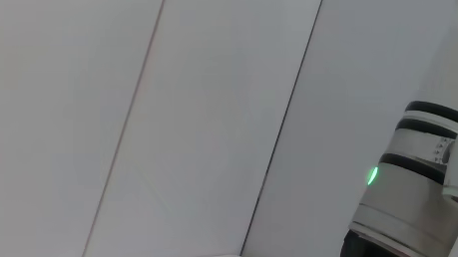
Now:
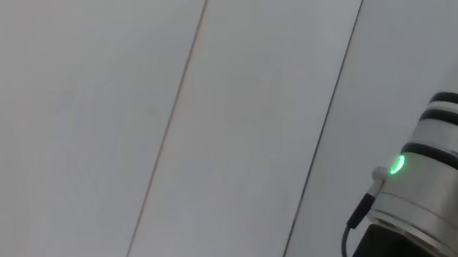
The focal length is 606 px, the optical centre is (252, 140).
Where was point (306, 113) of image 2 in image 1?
[273, 88]
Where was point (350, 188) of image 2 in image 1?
[315, 165]
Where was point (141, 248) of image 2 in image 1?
[103, 228]
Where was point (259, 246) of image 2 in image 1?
[224, 223]
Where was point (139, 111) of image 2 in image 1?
[101, 87]
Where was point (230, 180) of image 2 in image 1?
[196, 158]
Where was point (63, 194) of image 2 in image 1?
[21, 175]
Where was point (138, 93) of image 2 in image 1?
[100, 68]
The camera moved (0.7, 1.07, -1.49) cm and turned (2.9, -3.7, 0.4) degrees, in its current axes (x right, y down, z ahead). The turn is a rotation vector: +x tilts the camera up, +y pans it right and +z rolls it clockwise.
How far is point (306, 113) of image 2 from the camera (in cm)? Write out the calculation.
In image 1: (273, 88)
Lens distortion: small
Without the rotation = (273, 88) rotated by (-2.9, 3.7, -0.4) degrees = (312, 118)
Shift in x = 312 - 306 = 6 px, too small to triangulate
Depth by eye ≈ 97.3 cm
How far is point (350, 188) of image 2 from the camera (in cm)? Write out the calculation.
In image 1: (315, 165)
Lens distortion: small
Without the rotation = (315, 165) rotated by (-2.9, 3.7, -0.4) degrees = (355, 196)
Shift in y = 196 - 188 = 8 px, too small to triangulate
Depth by eye ≈ 99.6 cm
